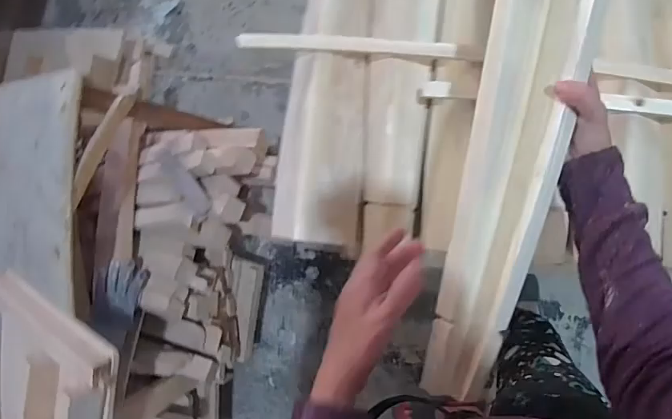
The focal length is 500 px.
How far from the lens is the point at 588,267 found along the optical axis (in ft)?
1.24

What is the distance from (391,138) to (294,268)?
843mm

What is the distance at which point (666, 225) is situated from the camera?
56.3 centimetres

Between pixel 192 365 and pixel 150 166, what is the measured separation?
421mm

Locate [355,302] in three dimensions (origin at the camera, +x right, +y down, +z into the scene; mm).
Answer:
(15, 77, 406)

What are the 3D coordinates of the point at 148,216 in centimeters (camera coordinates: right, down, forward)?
(-39.0, 1.7, 97.1)

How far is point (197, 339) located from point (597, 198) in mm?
830

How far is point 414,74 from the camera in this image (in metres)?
0.65

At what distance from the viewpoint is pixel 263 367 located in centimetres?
145.9

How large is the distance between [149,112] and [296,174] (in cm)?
46.3

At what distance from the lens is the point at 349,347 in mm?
381

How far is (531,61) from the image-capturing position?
404mm

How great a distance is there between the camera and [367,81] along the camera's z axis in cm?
68.8

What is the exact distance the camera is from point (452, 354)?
16.78 inches

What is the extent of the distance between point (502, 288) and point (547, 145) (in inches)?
5.17

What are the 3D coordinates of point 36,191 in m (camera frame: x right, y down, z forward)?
(-0.497, -0.023, 0.703)

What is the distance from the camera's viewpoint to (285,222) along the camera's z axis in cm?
70.0
